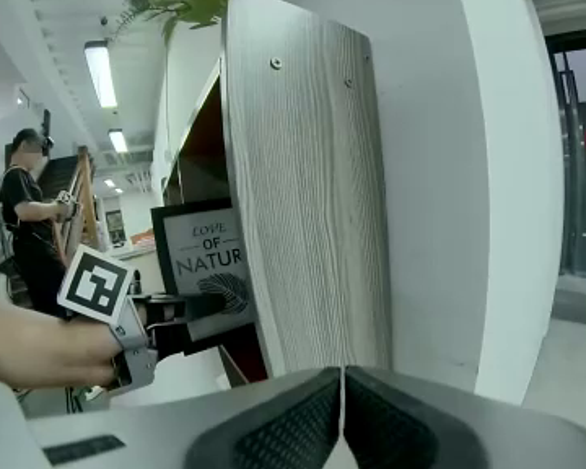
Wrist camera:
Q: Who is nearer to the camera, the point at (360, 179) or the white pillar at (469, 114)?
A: The white pillar at (469, 114).
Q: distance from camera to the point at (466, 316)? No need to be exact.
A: 6 in.
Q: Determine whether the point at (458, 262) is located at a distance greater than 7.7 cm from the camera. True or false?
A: True.
